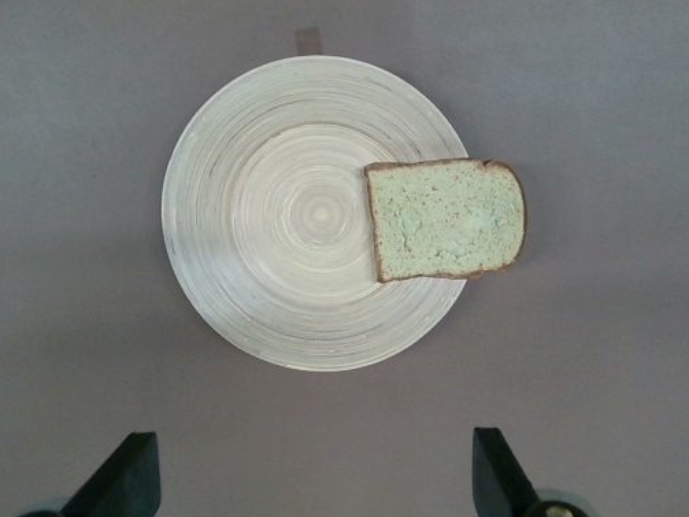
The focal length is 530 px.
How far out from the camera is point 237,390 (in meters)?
0.586

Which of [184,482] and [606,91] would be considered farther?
[184,482]

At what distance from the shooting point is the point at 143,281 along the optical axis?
0.560 meters

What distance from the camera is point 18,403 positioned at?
59.0 centimetres

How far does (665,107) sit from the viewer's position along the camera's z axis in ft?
1.665

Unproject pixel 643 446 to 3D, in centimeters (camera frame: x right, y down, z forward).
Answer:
(33.4, 21.0, 59.2)

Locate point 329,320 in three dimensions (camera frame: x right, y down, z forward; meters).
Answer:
(-0.015, 0.062, 0.544)

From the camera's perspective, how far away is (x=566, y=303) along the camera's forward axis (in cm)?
55.6

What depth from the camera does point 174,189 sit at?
503mm

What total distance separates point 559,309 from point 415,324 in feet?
0.522

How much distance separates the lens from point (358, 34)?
19.73 inches

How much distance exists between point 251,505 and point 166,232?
331mm

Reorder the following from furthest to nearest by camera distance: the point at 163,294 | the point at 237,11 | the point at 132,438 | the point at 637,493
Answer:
the point at 637,493
the point at 163,294
the point at 237,11
the point at 132,438

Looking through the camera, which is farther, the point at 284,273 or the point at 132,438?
the point at 284,273

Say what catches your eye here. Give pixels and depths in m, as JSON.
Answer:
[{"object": "plate", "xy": [266, 220], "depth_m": 0.533}]

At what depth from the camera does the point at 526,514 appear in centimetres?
10.9

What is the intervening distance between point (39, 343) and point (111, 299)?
3.76 inches

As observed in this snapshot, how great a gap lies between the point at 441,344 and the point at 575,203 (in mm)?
201
